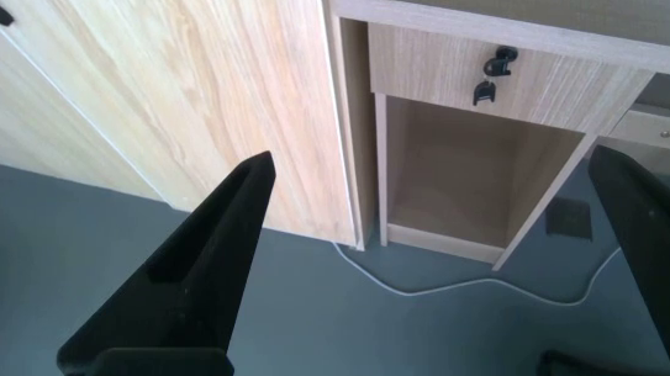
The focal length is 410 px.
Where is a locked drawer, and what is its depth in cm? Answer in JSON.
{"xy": [560, 91], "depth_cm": 42.1}
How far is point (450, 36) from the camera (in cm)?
39.6
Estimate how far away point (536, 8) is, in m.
0.359
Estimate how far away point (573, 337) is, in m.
0.884
